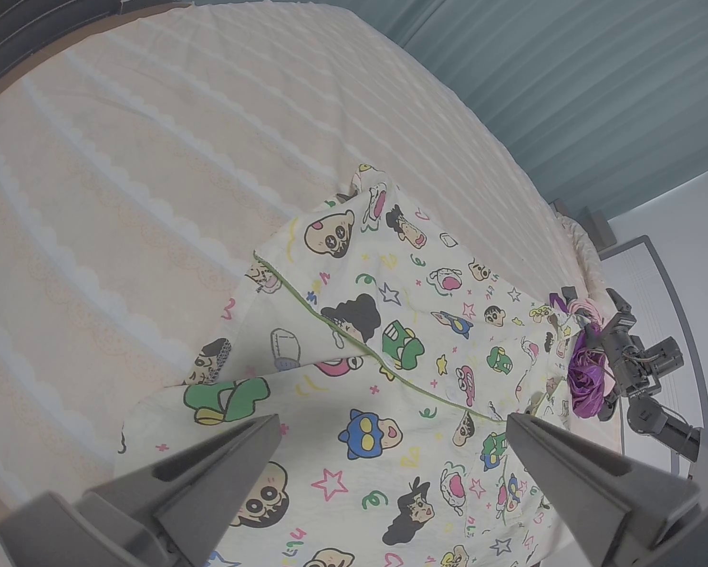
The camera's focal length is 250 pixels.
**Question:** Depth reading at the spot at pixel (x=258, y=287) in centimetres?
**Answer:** 18.6 centimeters

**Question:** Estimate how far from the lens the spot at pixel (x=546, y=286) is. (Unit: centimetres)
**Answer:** 52.6 centimeters

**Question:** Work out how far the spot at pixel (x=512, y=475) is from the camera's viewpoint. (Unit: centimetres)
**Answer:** 22.5 centimeters

